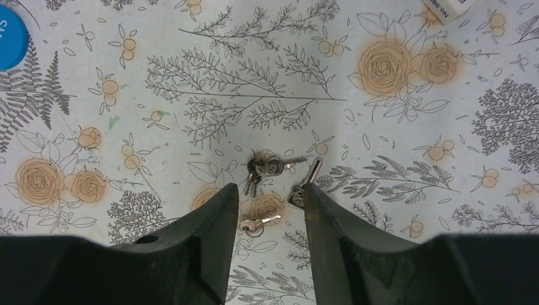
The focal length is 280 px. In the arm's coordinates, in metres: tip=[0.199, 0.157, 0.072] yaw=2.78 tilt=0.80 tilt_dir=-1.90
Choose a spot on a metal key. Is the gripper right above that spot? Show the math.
Metal key: at (296, 193)
Going straight down, the gripper lands at: (275, 172)
Gap right in the image ≈ 0.017 m
Gap up in the image ≈ -0.016 m
Image right, in the arm's axes = (cos(yaw), sin(yaw)) = (cos(2.78), sin(2.78)) = (-0.935, 0.354)
Image up, in the arm's axes = (-sin(yaw), cos(yaw)) = (-0.354, -0.935)
Move = gap right × image right + gap up × image up = 0.017 × (-0.935, 0.354) + (-0.016) × (-0.354, -0.935) = (-0.010, 0.021) m
Goal = tip + move = (0.199, 0.157) + (-0.010, 0.021) = (0.189, 0.178) m
Length of the move = √((-0.010)² + 0.021²) = 0.023 m
Lined up (within 0.02 m)? 0.023 ≥ 0.02, so no
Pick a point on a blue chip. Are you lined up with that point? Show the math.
Blue chip: at (14, 32)
Going straight down, the gripper lands at: (275, 172)
Gap right in the image ≈ -0.196 m
Gap up in the image ≈ 0.110 m
Image right, in the arm's axes = (cos(yaw), sin(yaw)) = (cos(2.78), sin(2.78)) = (-0.935, 0.354)
Image up, in the arm's axes = (-sin(yaw), cos(yaw)) = (-0.354, -0.935)
Move = gap right × image right + gap up × image up = -0.196 × (-0.935, 0.354) + 0.110 × (-0.354, -0.935) = (0.144, -0.172) m
Goal = tip + move = (0.199, 0.157) + (0.144, -0.172) = (0.343, -0.015) m
Length of the move = √(0.144² + (-0.172)²) = 0.224 m
Lined up (within 0.02 m)? 0.224 ≥ 0.02, so no
